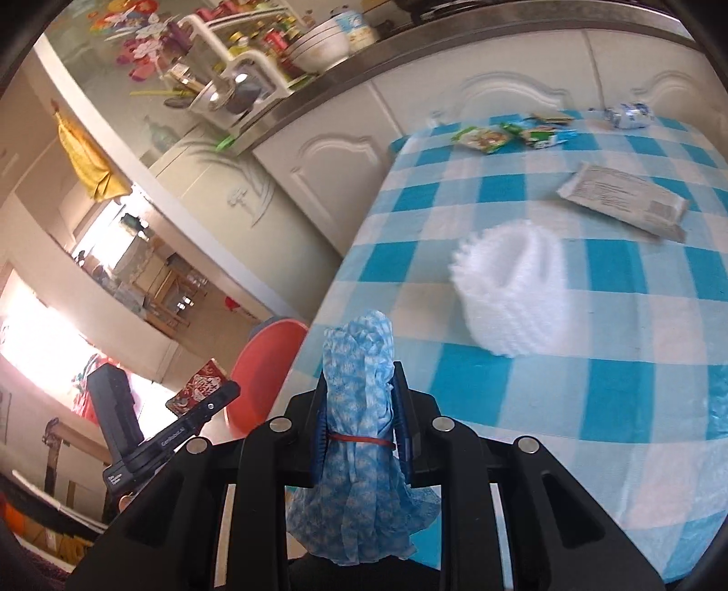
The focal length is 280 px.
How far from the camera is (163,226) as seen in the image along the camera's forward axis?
0.601 meters

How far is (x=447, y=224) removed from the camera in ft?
0.932

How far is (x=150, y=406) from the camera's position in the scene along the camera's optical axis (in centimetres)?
185.4

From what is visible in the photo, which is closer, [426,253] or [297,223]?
[426,253]

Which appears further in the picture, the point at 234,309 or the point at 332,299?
the point at 234,309

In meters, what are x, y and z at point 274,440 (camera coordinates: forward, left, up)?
(0.069, 0.026, -0.040)

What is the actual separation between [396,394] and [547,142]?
370 mm

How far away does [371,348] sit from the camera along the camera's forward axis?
0.370ft

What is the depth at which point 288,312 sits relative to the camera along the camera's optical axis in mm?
847

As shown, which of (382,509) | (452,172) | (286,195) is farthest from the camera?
(286,195)

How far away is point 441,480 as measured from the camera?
0.064 m

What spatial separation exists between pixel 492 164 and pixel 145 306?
275.7 cm

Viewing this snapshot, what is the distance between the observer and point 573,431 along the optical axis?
0.124 metres

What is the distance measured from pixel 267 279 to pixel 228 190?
29.8 centimetres

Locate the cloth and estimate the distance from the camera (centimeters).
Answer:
[360, 409], 9.2 centimeters

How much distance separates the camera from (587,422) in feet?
0.399

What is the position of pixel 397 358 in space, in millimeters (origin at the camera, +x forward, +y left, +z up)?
(225, -25, -47)

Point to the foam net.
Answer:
(514,291)

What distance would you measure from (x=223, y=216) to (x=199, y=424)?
2.159 feet
